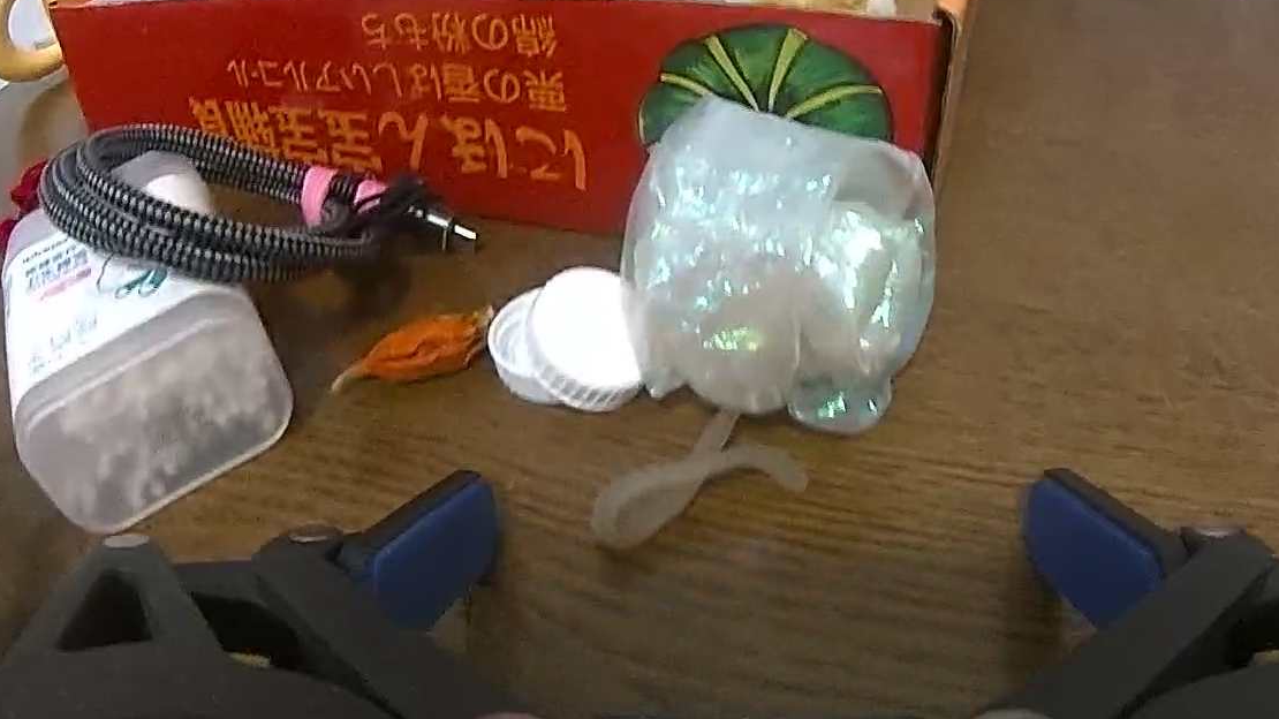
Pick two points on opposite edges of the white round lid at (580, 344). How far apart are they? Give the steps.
Physical span ≈ 3.1 cm
Edges: (566, 270), (594, 411)
Apparent span = √((594 - 566)² + (411 - 270)²) = 144 px
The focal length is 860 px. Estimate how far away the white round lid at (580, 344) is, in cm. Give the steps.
Distance = focal length · physical span / apparent span = 860 · 3.1 / 144 = 18.5 cm
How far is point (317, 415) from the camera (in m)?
0.18
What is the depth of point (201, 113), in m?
0.24
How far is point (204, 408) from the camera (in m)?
0.15
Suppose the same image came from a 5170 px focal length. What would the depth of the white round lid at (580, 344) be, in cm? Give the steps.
Distance = focal length · physical span / apparent span = 5170 · 3.1 / 144 = 111.3 cm
